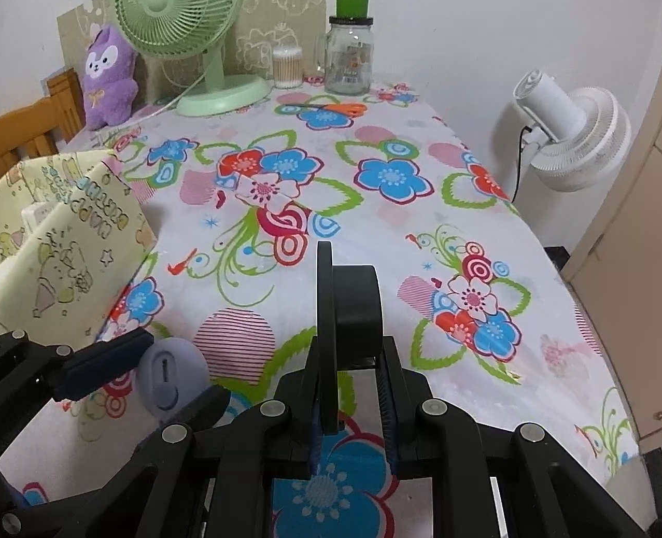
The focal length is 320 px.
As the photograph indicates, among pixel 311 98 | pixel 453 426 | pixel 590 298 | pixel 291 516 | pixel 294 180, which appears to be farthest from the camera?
pixel 590 298

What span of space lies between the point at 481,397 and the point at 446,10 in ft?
2.275

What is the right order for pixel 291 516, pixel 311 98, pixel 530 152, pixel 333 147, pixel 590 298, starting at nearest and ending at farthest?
pixel 291 516 → pixel 333 147 → pixel 311 98 → pixel 530 152 → pixel 590 298

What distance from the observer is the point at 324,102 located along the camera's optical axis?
18.01 inches

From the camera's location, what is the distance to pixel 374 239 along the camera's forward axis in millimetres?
255

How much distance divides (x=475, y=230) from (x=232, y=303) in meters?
0.212

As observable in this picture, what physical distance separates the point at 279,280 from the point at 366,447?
12.9 cm

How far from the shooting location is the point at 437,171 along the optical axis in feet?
1.065

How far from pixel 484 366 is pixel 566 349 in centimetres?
7.6

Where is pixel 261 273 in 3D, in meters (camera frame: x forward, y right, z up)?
(0.232, -0.052, -0.003)

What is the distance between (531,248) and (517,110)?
0.627 meters

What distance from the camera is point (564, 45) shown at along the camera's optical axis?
0.483m

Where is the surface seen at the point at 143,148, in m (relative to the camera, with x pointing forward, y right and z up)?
(0.379, -0.272, 0.171)

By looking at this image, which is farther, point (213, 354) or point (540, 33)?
point (540, 33)

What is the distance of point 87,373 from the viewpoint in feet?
0.319

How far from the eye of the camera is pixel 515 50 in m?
0.518

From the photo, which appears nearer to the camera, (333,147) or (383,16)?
(333,147)

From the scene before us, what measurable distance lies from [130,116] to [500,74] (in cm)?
81.4

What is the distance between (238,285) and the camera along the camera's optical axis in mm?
226

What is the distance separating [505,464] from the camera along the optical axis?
0.060m

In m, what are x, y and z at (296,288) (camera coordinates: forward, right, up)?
(0.224, -0.024, -0.014)

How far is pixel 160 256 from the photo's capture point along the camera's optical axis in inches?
9.58

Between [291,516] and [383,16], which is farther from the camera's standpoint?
[383,16]
